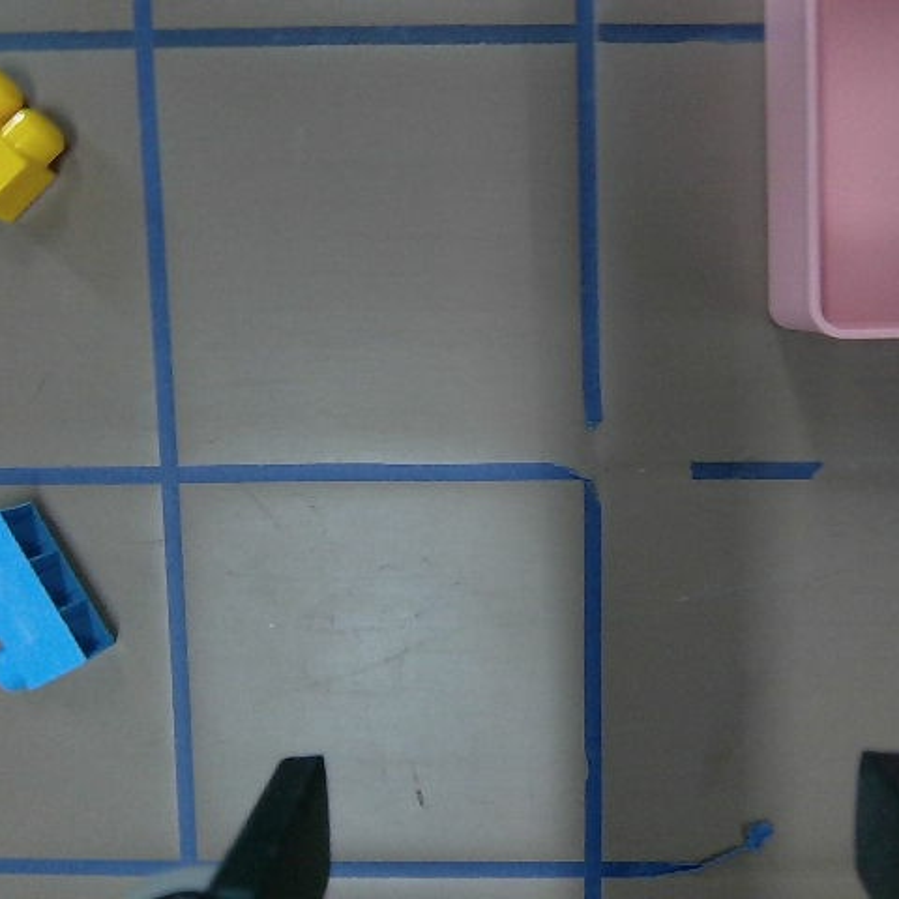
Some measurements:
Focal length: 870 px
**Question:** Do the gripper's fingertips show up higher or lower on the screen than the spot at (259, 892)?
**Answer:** higher

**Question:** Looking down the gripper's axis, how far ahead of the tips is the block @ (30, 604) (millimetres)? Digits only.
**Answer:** 304

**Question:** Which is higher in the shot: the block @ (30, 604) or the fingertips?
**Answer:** the block @ (30, 604)

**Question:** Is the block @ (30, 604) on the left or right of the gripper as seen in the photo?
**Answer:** left

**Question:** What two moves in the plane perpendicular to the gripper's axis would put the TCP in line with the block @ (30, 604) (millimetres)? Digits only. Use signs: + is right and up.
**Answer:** (-286, -59)

